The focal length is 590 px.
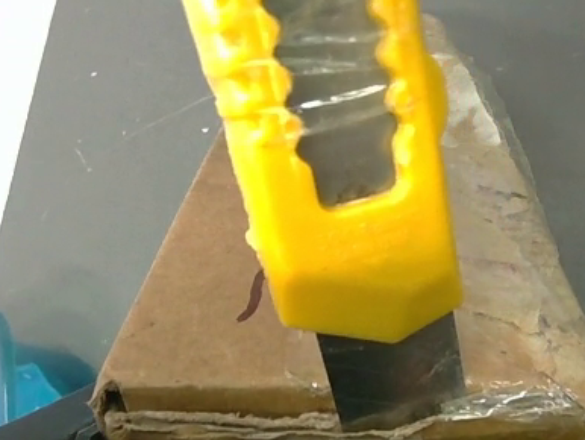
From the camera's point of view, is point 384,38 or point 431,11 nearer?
point 384,38

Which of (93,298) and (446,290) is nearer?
(446,290)

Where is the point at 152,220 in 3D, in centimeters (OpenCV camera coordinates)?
(-10.4, 0.1, 46.0)

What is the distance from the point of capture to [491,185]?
0.11 meters

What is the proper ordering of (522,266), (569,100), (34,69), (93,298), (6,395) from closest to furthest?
(522,266) → (569,100) → (6,395) → (93,298) → (34,69)

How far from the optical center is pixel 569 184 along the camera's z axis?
24.8cm

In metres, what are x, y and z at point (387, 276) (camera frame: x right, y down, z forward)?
(0.010, 0.006, 0.061)

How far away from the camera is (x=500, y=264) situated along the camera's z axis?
9.2 centimetres

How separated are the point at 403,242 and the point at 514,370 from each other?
0.093ft

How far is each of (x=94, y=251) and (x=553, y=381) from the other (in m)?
0.48

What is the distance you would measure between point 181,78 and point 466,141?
1.208ft

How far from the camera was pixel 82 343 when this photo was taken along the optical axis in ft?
1.62

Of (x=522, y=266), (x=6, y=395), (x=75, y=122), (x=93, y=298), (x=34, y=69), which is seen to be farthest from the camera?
(x=34, y=69)

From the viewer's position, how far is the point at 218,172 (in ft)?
0.42

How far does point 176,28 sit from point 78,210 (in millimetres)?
180

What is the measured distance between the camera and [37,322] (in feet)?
1.82

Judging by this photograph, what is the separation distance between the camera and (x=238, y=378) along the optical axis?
7.6 cm

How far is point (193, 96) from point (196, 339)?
0.39 meters

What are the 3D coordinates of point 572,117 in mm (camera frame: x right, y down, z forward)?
(123, -45, 253)

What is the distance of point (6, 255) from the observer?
2.046ft

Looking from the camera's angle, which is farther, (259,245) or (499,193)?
(499,193)

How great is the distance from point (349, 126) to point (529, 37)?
0.26m

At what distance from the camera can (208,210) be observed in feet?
0.38
